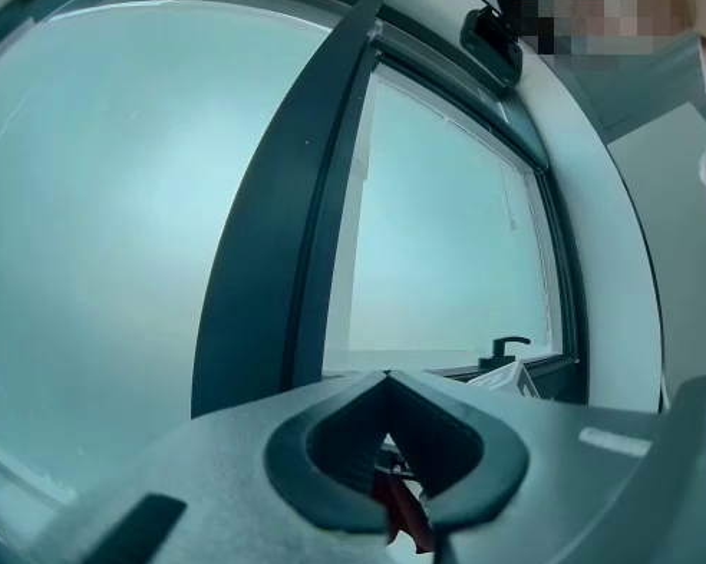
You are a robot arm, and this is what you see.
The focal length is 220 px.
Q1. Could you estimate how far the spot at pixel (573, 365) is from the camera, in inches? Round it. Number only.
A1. 19

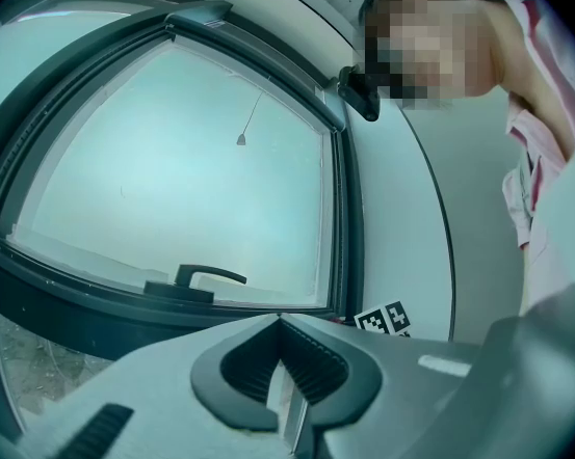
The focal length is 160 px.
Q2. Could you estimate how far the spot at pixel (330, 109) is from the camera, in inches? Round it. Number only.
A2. 24

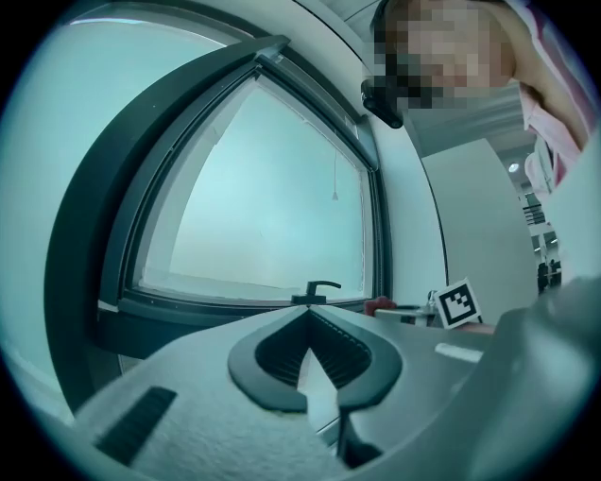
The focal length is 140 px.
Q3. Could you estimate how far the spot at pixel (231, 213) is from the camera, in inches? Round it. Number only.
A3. 12

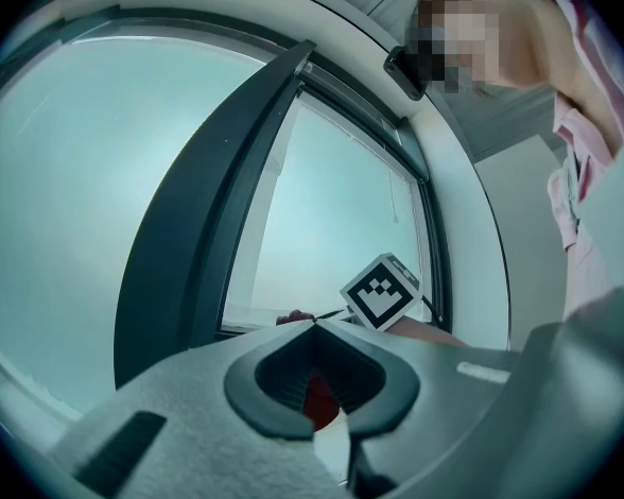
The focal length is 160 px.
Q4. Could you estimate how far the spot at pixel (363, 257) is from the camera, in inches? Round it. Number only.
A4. 18

